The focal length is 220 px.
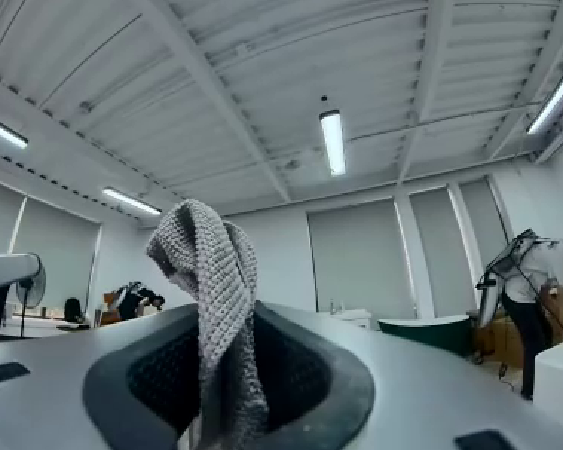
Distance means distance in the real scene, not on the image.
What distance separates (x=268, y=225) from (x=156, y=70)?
3133 mm

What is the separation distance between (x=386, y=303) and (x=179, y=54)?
159.44 inches

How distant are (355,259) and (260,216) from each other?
1829 millimetres

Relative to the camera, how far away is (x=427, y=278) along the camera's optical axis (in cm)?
328.9

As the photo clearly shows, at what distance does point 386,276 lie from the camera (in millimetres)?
3547

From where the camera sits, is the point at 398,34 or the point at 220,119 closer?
the point at 398,34

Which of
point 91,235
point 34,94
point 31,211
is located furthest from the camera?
point 91,235

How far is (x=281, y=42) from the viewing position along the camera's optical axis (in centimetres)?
138.2

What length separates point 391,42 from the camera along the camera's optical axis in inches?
57.44

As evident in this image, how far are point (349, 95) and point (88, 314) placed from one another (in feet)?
18.503

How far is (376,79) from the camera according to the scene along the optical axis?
184.2cm

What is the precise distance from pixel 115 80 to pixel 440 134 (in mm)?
3932

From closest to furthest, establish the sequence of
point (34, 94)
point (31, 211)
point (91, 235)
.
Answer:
point (34, 94)
point (31, 211)
point (91, 235)

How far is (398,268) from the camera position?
3539 millimetres

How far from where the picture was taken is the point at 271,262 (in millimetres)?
3946

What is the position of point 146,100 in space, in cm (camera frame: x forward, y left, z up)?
(167.1, 125.9, 118.3)

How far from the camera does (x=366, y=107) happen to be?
2.205 metres

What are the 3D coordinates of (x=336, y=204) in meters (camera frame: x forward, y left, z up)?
(3.970, -0.966, 0.351)

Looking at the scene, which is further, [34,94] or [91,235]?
[91,235]

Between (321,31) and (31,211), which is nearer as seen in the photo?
(321,31)

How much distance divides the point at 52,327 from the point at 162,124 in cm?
361.9

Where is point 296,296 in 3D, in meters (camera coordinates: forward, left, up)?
(3.694, -0.257, -1.160)

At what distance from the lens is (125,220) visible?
174.62 inches
